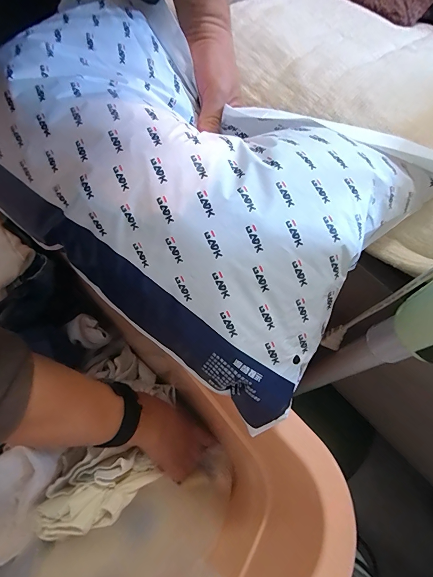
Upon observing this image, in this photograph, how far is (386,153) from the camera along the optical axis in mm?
293

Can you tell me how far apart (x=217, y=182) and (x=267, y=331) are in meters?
0.113

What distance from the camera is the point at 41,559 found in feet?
1.296

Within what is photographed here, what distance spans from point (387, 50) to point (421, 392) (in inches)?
17.03

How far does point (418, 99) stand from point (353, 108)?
0.237 ft

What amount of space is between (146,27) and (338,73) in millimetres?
213

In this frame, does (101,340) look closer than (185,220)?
No

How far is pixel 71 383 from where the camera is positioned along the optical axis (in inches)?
12.33

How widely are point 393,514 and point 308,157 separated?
74.3cm

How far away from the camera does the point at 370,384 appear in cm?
52.6

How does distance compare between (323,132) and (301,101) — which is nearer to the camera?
(323,132)

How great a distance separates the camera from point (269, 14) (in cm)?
41.3

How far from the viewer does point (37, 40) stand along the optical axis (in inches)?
10.97

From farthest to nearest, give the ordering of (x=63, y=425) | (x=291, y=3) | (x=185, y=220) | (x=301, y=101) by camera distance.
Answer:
(x=291, y=3), (x=301, y=101), (x=63, y=425), (x=185, y=220)

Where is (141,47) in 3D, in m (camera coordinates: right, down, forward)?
(-0.074, -0.235, 0.313)

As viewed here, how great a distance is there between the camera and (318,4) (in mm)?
445

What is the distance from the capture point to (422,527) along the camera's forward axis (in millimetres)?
646

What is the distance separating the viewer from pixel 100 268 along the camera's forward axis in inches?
10.68

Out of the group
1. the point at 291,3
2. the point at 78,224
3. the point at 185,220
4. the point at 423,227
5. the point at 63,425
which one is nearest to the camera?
the point at 185,220

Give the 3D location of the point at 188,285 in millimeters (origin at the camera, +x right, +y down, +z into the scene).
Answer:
(-21, -3, 239)

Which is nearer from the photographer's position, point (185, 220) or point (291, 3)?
point (185, 220)

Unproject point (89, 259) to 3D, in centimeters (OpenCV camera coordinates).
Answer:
(-10.9, -2.5, 27.2)

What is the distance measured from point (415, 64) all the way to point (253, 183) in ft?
1.051
